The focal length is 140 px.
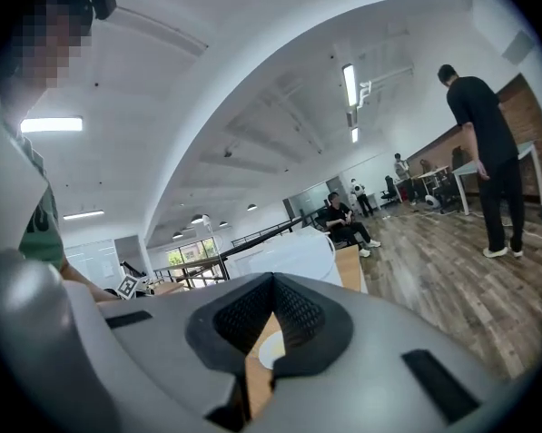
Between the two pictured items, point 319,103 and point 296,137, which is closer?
point 319,103

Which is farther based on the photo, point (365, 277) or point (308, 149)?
point (308, 149)

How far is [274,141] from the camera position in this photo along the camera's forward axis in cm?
423.0

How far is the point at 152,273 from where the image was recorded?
3853mm

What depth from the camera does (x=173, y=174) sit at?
156.2 cm

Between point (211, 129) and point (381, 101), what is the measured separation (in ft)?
14.834

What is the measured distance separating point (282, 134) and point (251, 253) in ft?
13.843

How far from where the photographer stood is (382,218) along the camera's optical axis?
3556 mm

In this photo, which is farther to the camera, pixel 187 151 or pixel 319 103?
pixel 319 103

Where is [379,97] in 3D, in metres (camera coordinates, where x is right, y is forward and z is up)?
(2.865, 2.259, 3.102)

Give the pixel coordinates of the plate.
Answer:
(271, 349)

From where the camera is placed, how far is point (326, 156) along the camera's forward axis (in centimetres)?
574.3

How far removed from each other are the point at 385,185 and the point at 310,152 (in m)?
3.576

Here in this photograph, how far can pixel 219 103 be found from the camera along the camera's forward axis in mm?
899

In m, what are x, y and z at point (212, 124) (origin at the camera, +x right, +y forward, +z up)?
(-0.550, 1.078, 0.850)

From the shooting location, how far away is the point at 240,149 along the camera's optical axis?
13.752 ft

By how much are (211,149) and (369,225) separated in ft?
17.074

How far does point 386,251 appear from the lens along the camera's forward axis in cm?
184.5
